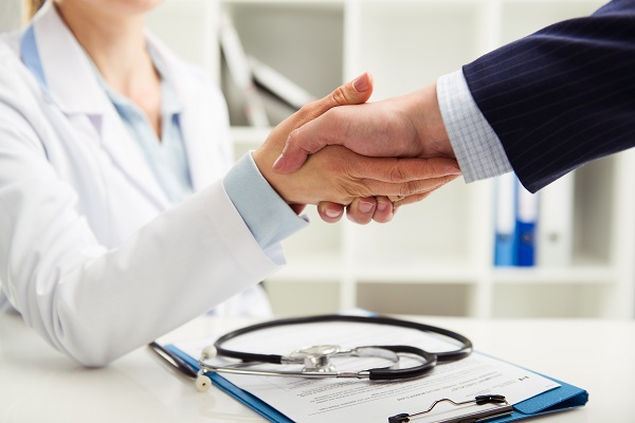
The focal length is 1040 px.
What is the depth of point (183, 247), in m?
0.910
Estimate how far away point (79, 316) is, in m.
0.903
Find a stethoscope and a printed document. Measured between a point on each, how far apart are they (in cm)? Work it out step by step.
Stethoscope: at (319, 353), depth ≈ 87.2 cm
Printed document: at (372, 392), depth ≈ 82.2 cm
Offset across the image ≈ 4.8 cm
Depth offset = 87.2 − 82.2 = 5.0 cm
Straight-line distance = √(offset across the image² + depth offset²) = √(4.8² + 5.0²) = 6.9 cm
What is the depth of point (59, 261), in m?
0.945
